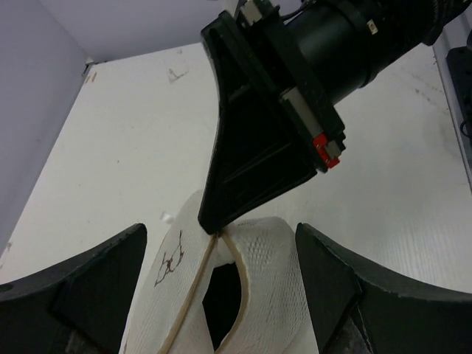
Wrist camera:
(1) Are the gripper and the bag at pixel (261, 248) aligned to within 2.6 centimetres?
Solution: No.
